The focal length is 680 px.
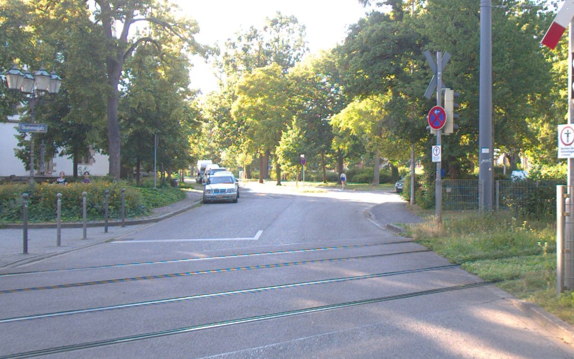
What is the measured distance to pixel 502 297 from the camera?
825 cm

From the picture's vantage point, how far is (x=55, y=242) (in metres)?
15.2

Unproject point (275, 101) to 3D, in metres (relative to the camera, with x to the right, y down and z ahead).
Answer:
(-1.26, -8.21, 76.11)

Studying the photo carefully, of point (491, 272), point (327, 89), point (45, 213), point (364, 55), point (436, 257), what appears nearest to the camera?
point (491, 272)

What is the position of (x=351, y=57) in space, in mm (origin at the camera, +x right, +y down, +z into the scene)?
(2678, -4840, 28093)

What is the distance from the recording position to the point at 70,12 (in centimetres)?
2914

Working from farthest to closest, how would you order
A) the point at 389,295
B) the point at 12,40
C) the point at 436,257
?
the point at 12,40, the point at 436,257, the point at 389,295

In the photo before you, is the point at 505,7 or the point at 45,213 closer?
the point at 45,213

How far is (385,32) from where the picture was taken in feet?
78.5

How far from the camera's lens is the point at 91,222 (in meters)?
19.5

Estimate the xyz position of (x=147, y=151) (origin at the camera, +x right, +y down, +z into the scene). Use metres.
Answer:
(-7.65, -1.48, 37.98)

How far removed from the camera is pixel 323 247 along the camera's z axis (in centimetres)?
1367

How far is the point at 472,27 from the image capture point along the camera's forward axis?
21962 millimetres

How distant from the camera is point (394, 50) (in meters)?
24.5

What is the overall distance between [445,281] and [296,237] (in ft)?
21.6

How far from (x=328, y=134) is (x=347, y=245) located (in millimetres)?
60557

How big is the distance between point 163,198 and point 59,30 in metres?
10.5

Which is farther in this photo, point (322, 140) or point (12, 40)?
point (322, 140)

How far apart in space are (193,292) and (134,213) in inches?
537

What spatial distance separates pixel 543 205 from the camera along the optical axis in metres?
20.3

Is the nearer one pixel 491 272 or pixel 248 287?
pixel 248 287

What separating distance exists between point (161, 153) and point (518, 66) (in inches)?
858

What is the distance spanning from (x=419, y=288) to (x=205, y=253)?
4.94m
